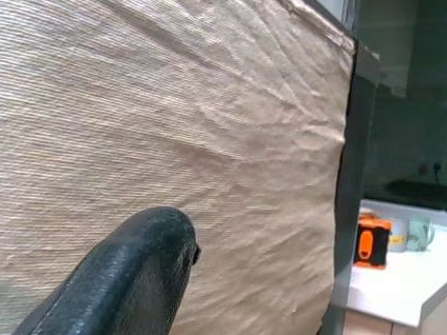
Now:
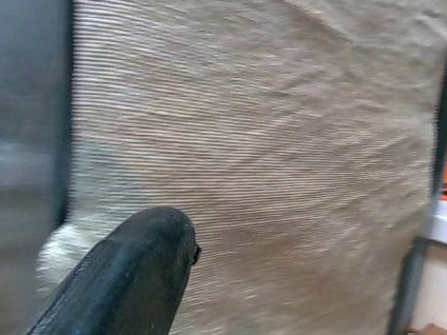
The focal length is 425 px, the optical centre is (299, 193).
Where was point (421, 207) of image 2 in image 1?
[325, 287]
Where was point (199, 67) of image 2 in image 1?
[86, 205]
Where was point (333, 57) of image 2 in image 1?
[220, 175]
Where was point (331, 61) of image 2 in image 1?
[219, 179]
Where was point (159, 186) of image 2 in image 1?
hidden
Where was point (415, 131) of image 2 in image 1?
[312, 222]
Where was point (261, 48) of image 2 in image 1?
[147, 180]
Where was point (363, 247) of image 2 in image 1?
[266, 334]
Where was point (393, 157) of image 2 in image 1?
[291, 249]
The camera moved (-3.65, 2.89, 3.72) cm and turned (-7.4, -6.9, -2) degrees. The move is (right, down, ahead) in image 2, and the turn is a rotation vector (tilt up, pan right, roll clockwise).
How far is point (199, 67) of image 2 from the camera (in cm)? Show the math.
In image 1: (86, 205)
Lens distortion: small
With the camera's turn undone = (86, 205) rotated by (7.4, 6.9, 2) degrees = (146, 144)
Shift in y = 144 - 67 = 77 px
Pixels from centre = 144 - 193 = -49 px
Depth = (focal length · move down - pixels from centre · move ahead) / shift = (425 · 2.89 - (-49) · 3.72) / 77 = (1228.25 - (-182.28)) / 77 = 1410.53 / 77 = 18.3 cm
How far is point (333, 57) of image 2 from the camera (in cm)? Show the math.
In image 1: (220, 175)
Lens distortion: small
With the camera's turn undone = (220, 175) rotated by (7.4, 6.9, 2) degrees = (273, 118)
Shift in y = 118 - 57 = 61 px
Pixels from centre = 118 - 193 = -75 px
Depth = (focal length · move down - pixels from centre · move ahead) / shift = (425 · 2.89 - (-75) · 3.72) / 61 = (1228.25 - (-279)) / 61 = 1507.25 / 61 = 24.7 cm
